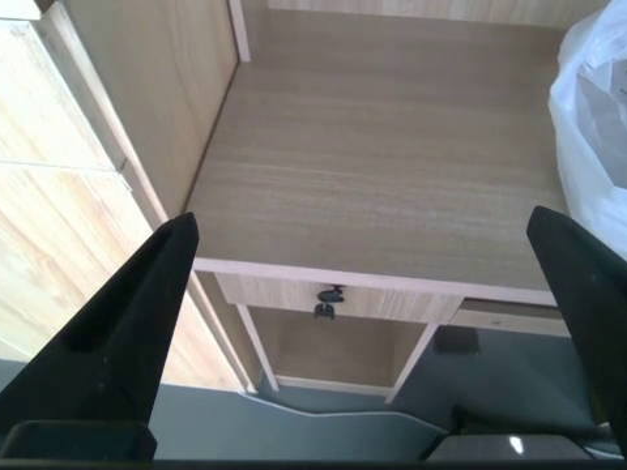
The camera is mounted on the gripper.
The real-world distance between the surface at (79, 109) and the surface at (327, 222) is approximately 24.3cm.
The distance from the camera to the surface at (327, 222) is 45.1cm.
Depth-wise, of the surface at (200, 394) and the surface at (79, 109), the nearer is the surface at (79, 109).
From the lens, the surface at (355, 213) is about 45.7cm away.
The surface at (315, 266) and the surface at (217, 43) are 29.4cm apart.
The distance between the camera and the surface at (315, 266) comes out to 42.0cm.
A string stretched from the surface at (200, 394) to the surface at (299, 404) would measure 23.5cm.
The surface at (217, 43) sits 51.2cm from the camera.
